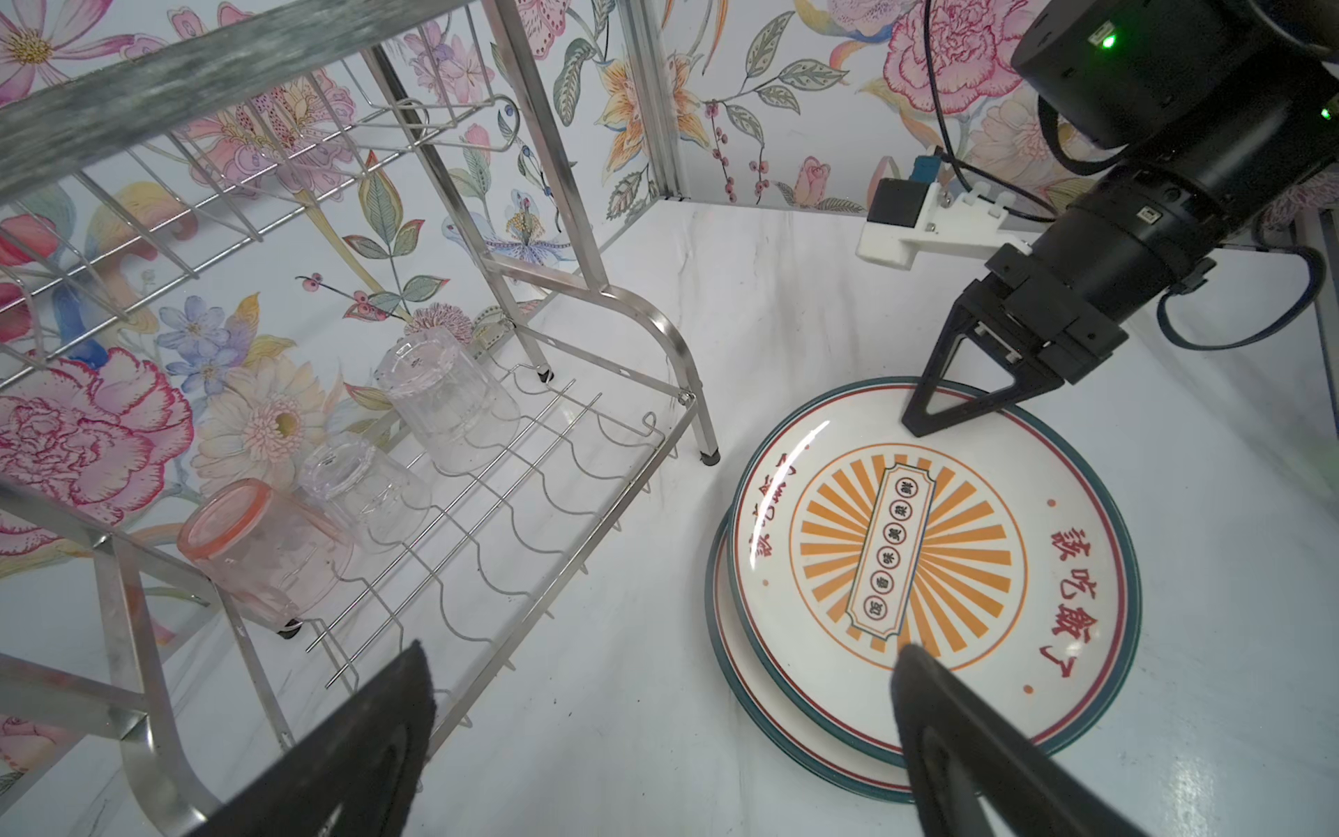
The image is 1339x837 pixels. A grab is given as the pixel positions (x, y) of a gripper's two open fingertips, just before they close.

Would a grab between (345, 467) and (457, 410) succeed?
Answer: No

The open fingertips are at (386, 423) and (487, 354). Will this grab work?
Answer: Yes

